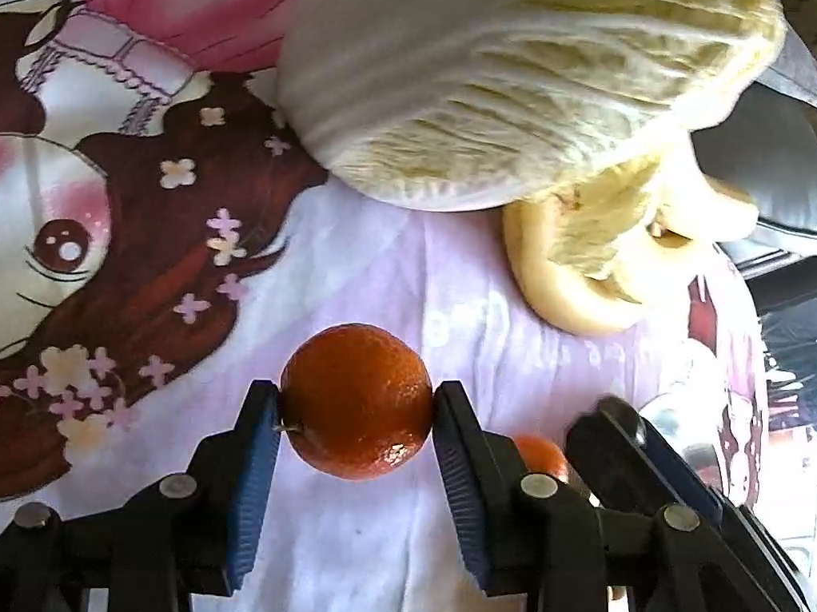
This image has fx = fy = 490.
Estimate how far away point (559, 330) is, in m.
0.26
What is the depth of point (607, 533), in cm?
6.7
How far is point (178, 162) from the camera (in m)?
0.17
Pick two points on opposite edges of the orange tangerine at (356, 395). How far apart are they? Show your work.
True size ≈ 3.9 cm
Edge pixels: (356, 323), (356, 481)
Size in the image = 481 − 323 = 158 px
